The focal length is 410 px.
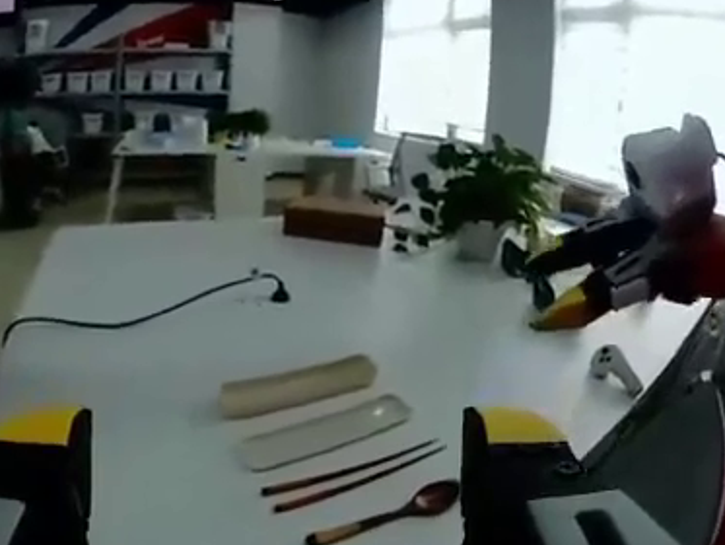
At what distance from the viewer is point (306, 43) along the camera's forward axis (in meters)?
5.67

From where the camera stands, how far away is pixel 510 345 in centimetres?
76.9

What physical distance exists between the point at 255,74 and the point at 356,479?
6159mm

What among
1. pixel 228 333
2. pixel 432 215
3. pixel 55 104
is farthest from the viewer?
pixel 55 104

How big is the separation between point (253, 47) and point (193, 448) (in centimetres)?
618.8

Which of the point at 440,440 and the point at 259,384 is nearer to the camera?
the point at 440,440

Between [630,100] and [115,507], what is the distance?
118.97 inches

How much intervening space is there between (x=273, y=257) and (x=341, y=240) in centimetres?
26.4

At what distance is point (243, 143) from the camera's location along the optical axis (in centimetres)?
335.0

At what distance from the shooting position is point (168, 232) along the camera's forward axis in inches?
43.77

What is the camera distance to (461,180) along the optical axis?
118.1 centimetres

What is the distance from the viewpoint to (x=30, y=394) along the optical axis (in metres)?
0.42

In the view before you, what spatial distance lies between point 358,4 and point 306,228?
16.398 ft

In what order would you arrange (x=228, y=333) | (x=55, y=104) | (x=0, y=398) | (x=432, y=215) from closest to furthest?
(x=0, y=398)
(x=228, y=333)
(x=432, y=215)
(x=55, y=104)

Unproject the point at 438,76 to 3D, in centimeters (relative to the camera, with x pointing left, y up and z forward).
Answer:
(-84.2, 196.3, 384.1)

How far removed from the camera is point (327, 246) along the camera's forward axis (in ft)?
3.90

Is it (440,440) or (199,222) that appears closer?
(440,440)

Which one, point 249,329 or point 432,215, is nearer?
point 249,329

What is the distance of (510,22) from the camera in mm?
2800

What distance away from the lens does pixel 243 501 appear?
0.39 meters

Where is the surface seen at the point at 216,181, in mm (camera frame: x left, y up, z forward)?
(1201, 742, 3188)

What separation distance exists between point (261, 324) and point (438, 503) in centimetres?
46.0

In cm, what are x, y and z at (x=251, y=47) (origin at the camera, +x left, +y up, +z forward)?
(157.3, 334.0, 530.2)
